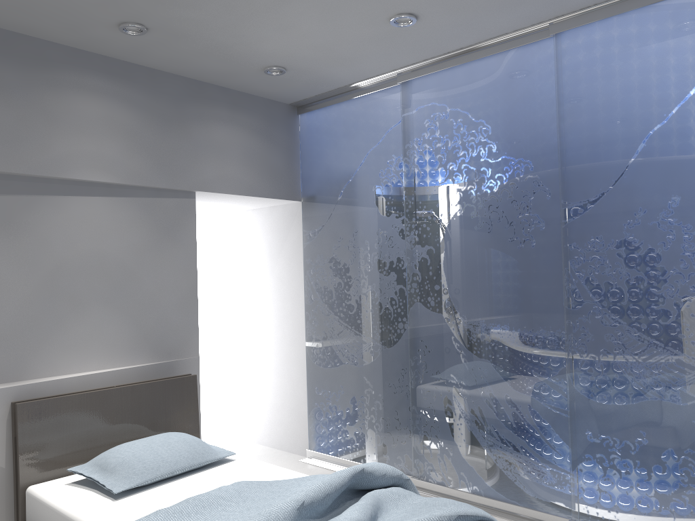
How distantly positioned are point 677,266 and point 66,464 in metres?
3.20

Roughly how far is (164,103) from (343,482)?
263cm

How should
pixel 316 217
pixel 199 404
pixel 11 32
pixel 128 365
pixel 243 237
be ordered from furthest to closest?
1. pixel 243 237
2. pixel 316 217
3. pixel 199 404
4. pixel 128 365
5. pixel 11 32

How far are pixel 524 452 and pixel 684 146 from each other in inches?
71.3

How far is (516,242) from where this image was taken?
3425 millimetres

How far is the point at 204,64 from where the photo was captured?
3754mm

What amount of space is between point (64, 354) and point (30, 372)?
0.63 ft

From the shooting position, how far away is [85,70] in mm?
3459

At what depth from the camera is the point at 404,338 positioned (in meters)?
4.00

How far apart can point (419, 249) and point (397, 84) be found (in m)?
1.13

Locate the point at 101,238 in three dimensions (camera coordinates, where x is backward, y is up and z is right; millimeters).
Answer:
(-3547, 130, -1450)

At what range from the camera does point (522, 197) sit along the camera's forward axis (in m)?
3.40

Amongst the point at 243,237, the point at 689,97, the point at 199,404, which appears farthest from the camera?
the point at 243,237

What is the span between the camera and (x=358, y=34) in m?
3.36

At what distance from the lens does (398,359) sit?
159 inches

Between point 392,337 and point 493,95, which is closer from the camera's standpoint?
point 493,95

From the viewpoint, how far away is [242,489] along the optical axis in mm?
2650

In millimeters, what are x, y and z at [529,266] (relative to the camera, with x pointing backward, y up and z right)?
(-3373, -32, 1017)

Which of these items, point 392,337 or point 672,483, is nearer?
point 672,483

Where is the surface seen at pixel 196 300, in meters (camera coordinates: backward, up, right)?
(-4.00, -0.27, -1.00)

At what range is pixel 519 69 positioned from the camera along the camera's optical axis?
3409 millimetres

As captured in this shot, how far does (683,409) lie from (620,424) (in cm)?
31

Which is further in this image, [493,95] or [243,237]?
[243,237]
